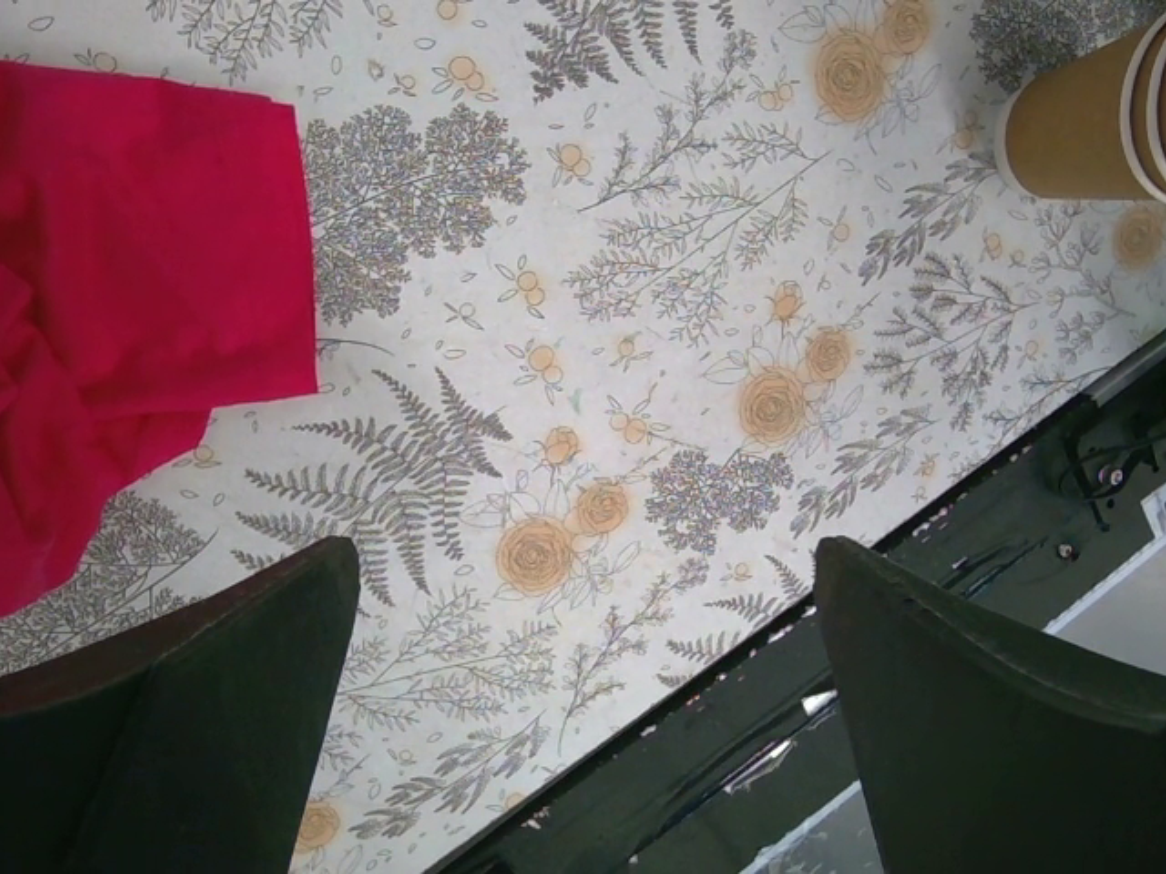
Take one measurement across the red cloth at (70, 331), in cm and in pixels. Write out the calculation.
Real size: about 19.4 cm
Opposite edges: (70, 71), (70, 574)
Size in pixels = 574 - 71 = 503 px
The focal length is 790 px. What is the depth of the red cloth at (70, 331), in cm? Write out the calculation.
Distance = focal length * real size / size in pixels = 790 * 19.4 / 503 = 30.5 cm
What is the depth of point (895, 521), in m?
0.46
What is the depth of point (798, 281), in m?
0.41
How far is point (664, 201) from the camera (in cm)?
38.0
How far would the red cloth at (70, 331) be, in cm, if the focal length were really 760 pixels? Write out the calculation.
Distance = focal length * real size / size in pixels = 760 * 19.4 / 503 = 29.3 cm
